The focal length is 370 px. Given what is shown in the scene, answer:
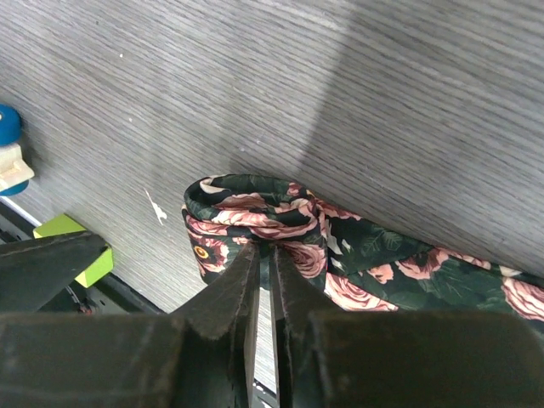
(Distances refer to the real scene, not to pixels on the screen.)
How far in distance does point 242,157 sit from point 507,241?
99 millimetres

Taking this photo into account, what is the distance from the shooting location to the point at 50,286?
156 mm

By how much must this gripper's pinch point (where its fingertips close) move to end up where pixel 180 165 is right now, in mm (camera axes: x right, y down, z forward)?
(-40, -38, 26)

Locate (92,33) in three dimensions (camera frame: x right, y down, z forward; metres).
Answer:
(-0.079, -0.075, 0.160)

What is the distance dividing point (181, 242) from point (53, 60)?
11.4 cm

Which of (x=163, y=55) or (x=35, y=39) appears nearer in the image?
(x=163, y=55)

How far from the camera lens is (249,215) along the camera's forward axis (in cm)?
13.0

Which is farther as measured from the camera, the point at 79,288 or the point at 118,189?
the point at 79,288

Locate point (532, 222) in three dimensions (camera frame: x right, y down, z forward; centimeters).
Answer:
(7.7, 0.5, 10.8)

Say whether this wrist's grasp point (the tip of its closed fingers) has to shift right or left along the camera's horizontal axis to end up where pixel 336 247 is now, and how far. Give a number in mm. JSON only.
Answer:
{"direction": "right", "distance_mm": 27}

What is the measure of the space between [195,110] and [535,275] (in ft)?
0.444

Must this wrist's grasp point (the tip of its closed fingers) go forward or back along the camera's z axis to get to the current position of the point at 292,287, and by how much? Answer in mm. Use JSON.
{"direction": "back", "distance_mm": 53}

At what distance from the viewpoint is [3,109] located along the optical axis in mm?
223

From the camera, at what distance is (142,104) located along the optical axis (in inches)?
6.59

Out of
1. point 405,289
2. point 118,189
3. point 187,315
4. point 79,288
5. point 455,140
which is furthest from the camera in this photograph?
point 79,288

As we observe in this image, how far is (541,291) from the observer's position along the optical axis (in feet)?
0.356

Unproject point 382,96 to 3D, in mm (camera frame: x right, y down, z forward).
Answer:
(33, -33, 112)

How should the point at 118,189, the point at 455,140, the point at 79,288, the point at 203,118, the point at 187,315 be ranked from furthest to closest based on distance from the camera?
the point at 79,288 → the point at 118,189 → the point at 203,118 → the point at 455,140 → the point at 187,315

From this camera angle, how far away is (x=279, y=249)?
0.133 m

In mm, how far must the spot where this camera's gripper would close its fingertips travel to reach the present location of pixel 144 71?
92

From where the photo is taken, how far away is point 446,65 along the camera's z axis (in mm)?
99

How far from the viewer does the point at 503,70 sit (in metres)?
0.093

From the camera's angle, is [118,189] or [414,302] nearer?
[414,302]

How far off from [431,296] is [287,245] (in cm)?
5.2

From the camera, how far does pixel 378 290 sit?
135mm

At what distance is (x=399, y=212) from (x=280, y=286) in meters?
0.056

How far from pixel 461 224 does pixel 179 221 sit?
0.137 m
